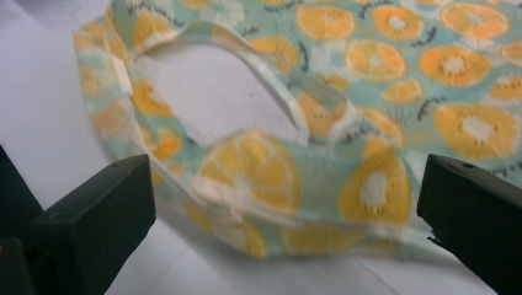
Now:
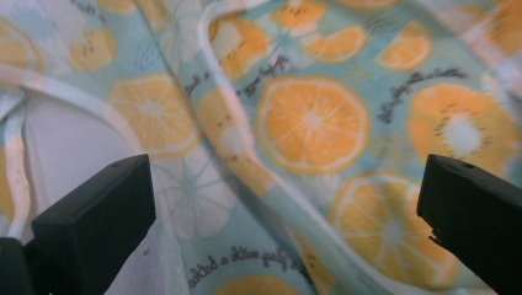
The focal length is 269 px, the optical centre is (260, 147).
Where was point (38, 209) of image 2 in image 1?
[182, 89]
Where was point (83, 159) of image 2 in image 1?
[199, 64]
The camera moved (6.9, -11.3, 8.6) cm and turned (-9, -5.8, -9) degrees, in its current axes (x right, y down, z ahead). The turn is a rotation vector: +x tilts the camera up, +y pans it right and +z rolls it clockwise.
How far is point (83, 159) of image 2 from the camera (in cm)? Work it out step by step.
In image 1: (199, 64)
Lens distortion: small
Corrected for the turn = (199, 64) rotated by (9, 5.8, 9) degrees = (242, 10)
Parallax in x = 242 - 83 = 159 px
Pixels from centre = 242 - 260 = -18 px
Depth = (focal length * move right - pixels from centre * move ahead) / parallax = (269 * 6.9 - (-18) * 8.6) / 159 = (1856.1 - (-154.8)) / 159 = 2010.9 / 159 = 12.6 cm
